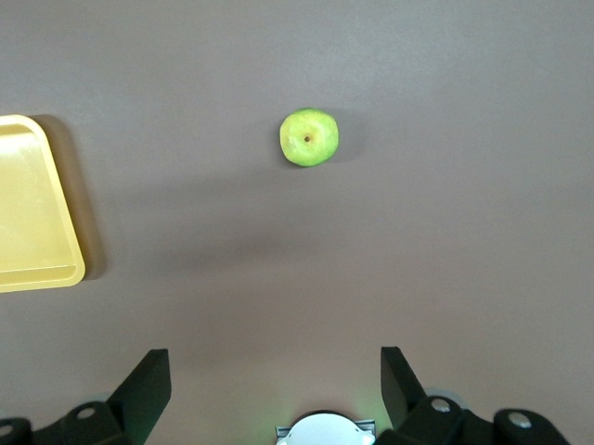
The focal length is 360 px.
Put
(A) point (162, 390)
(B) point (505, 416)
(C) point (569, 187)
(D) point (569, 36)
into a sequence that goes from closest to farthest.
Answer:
(B) point (505, 416) → (A) point (162, 390) → (D) point (569, 36) → (C) point (569, 187)

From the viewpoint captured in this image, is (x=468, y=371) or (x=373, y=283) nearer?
(x=373, y=283)

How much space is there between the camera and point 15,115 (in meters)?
0.490

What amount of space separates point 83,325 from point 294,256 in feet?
1.290

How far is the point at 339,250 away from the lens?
0.564 metres

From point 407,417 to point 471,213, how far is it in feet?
1.630

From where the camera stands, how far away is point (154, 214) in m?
0.555

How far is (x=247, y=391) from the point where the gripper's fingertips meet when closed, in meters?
0.552

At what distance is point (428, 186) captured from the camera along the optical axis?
0.529 m

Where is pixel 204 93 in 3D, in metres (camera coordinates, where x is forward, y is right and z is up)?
(0.500, -0.132, 0.183)

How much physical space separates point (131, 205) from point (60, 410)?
0.446 meters

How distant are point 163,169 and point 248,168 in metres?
0.127

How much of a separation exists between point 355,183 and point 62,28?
454 mm

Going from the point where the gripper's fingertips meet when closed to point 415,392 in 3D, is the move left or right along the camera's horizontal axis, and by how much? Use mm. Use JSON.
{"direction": "right", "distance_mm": 48}

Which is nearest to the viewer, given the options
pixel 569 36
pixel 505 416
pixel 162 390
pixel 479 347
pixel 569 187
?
pixel 505 416

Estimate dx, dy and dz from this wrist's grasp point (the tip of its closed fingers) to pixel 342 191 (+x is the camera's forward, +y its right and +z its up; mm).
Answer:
(372, 76, 108)

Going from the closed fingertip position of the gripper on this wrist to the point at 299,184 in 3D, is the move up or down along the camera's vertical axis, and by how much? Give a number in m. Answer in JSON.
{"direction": "up", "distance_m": 0.118}

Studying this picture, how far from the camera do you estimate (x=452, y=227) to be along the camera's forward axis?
547mm

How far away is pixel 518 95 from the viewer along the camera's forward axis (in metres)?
0.488

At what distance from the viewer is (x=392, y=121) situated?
19.82 inches

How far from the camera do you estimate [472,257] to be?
0.560 meters

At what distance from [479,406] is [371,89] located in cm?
58.5

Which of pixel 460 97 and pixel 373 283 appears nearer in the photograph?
pixel 460 97

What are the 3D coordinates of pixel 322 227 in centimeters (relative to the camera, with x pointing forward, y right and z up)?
(55.3, 3.6, -0.6)

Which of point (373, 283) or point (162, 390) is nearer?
point (162, 390)

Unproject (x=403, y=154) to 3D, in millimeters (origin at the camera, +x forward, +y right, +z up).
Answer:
(517, 150, 100)

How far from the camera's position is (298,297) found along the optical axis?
23.21 inches
